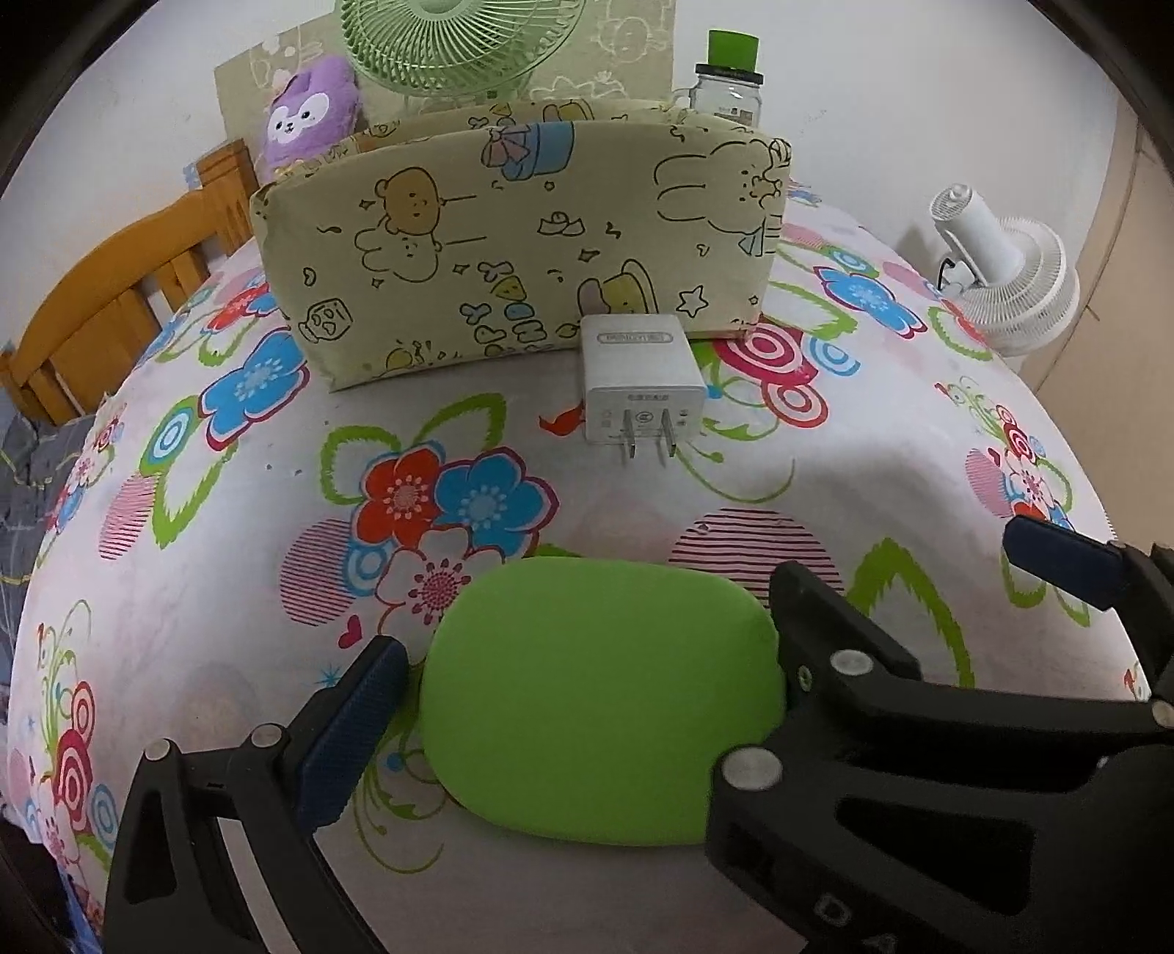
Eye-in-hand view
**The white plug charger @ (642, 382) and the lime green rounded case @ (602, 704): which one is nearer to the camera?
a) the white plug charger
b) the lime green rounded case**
b

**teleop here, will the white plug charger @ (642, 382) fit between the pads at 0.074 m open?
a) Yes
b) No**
a

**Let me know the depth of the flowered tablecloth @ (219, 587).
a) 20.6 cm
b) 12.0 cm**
b

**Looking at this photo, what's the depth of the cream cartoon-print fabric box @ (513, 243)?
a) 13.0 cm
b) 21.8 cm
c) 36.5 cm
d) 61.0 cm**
a

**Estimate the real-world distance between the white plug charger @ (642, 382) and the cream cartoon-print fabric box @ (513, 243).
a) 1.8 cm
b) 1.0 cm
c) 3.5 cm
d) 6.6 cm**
d

